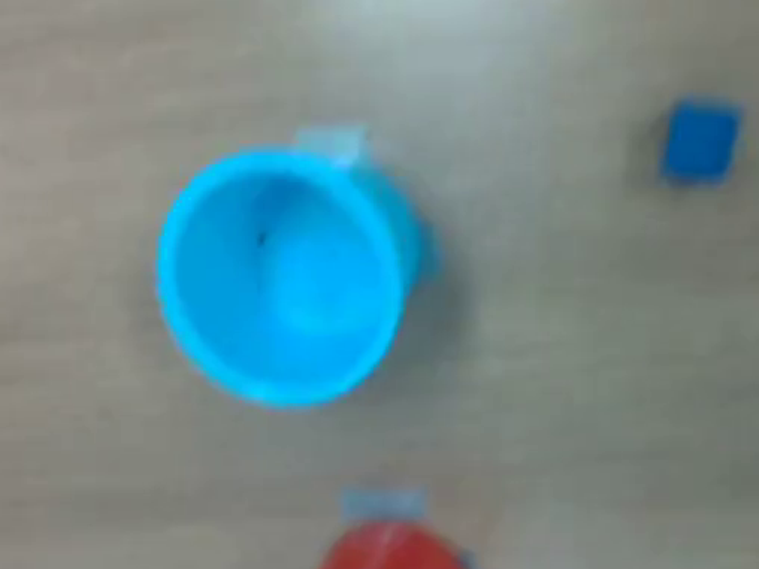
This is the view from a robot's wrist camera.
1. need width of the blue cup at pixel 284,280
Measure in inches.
3.9 in.
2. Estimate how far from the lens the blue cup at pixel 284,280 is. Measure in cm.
42.9 cm.
